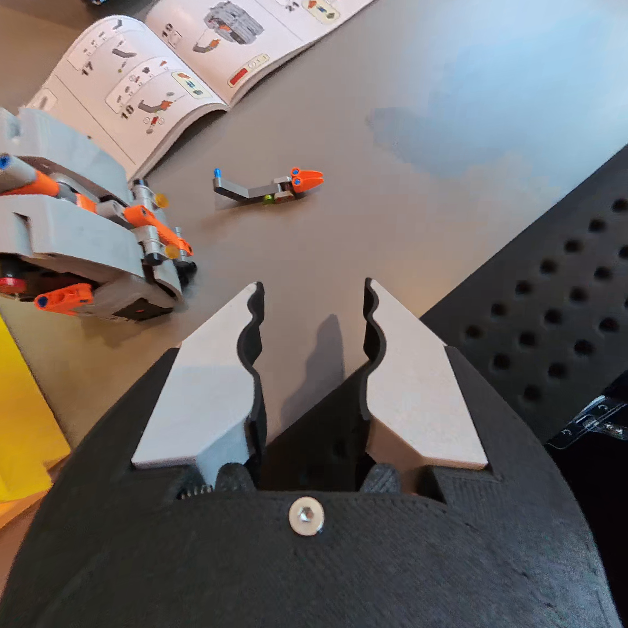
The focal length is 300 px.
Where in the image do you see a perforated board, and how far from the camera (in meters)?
[581, 301], 0.179 meters

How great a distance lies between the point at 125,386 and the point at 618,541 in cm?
33.3

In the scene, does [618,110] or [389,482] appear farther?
[618,110]

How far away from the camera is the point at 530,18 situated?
23.9cm

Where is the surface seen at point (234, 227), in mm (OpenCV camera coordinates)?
(-60, -66, 224)

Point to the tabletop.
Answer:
(402, 205)

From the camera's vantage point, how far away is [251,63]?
0.236 metres

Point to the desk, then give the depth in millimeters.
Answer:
[344, 129], 233 millimeters

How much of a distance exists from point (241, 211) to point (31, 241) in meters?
0.139

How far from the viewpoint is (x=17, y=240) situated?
10.3 cm

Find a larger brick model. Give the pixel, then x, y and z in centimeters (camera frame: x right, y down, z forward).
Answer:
[66, 240], at (-9.2, -2.8, 11.0)

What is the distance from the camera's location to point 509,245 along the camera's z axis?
0.649ft

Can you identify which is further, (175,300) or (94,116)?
(94,116)

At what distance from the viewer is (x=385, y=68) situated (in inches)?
9.46

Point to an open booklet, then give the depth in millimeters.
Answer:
[192, 45], 247 millimeters

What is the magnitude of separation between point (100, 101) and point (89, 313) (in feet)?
0.628

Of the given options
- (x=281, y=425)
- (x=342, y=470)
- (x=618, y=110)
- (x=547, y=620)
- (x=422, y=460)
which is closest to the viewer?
(x=547, y=620)

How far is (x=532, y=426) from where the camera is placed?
6.64 inches

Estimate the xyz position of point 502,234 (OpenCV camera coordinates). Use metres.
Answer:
(0.135, -0.057, 0.210)

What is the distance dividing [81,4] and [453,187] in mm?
377

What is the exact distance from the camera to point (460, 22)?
243mm

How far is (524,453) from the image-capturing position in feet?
0.208
